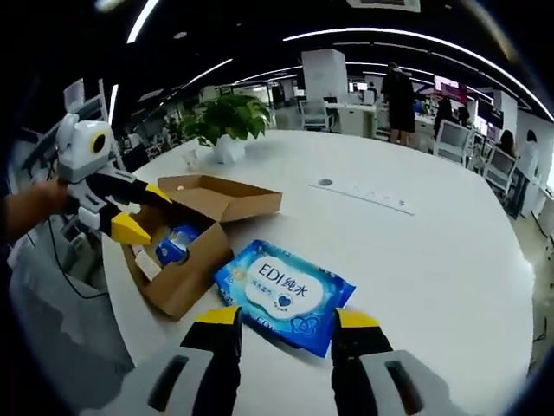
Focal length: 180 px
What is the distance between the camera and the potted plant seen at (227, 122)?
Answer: Approx. 23.0in
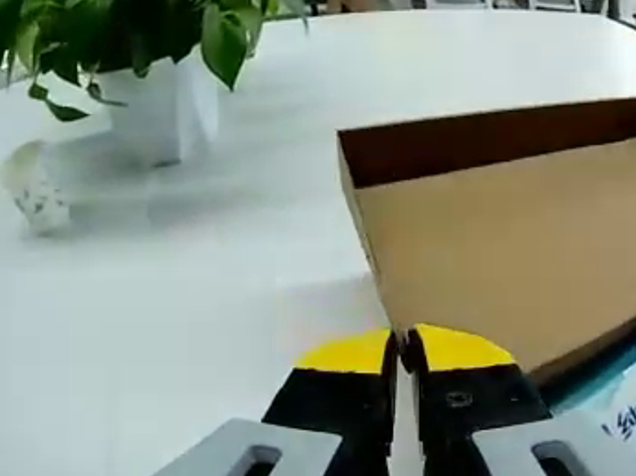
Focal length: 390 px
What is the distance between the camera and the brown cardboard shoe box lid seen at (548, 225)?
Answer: Approx. 7.6in
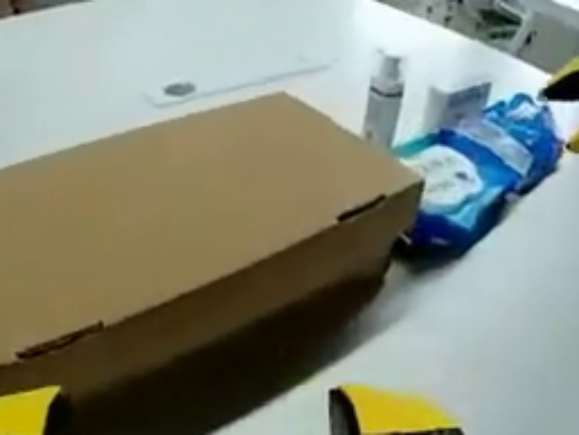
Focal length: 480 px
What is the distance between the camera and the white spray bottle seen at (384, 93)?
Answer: Approx. 17.1in
